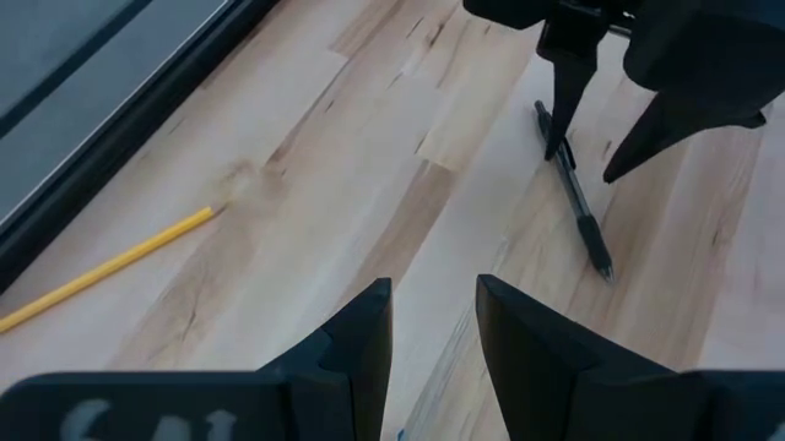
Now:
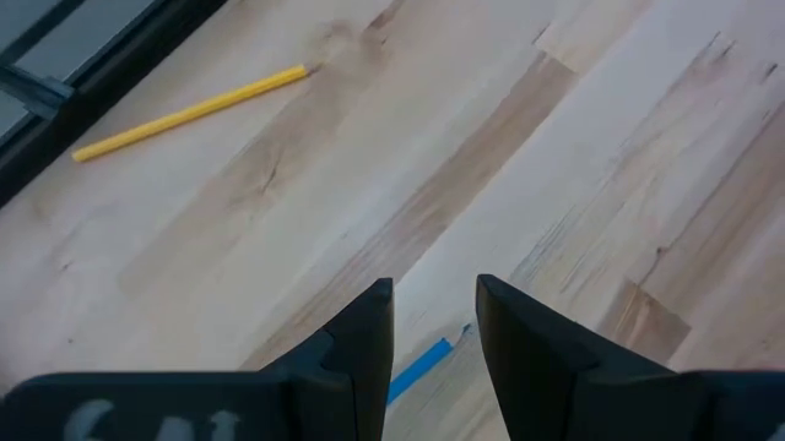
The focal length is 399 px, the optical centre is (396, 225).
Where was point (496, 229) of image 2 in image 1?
[411, 330]
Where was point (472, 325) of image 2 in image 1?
[406, 430]
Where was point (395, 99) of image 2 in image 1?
[301, 224]
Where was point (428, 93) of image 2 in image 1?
[330, 213]
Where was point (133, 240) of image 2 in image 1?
hidden
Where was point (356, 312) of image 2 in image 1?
on the gripper
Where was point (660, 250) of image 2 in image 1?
hidden
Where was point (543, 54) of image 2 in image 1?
[426, 162]
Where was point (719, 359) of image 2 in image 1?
hidden
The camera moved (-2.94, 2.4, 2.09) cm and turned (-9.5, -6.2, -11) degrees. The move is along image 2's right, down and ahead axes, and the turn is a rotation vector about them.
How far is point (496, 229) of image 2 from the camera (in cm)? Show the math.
In image 1: (411, 330)
Lens distortion: small
Without the rotation = (411, 330) rotated by (9.5, 6.2, 11) degrees = (440, 267)
Shift in x = 440 − 496 = -56 px
Pixels from centre = 440 − 396 = 44 px
Depth = (focal length × move right − pixels from centre × move ahead) / shift = (399 × (-2.94) − 44 × 2.09) / (-56) = (-1173.06 − 91.96) / (-56) = -1265.02 / (-56) = 22.6 cm
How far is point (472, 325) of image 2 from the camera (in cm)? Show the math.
In image 1: (406, 430)
Lens distortion: small
Without the rotation = (406, 430) rotated by (9.5, 6.2, 11) degrees = (416, 355)
Shift in x = 416 − 472 = -56 px
Pixels from centre = 416 − 396 = 20 px
Depth = (focal length × move right − pixels from centre × move ahead) / shift = (399 × (-2.94) − 20 × 2.09) / (-56) = (-1173.06 − 41.8) / (-56) = -1214.86 / (-56) = 21.7 cm
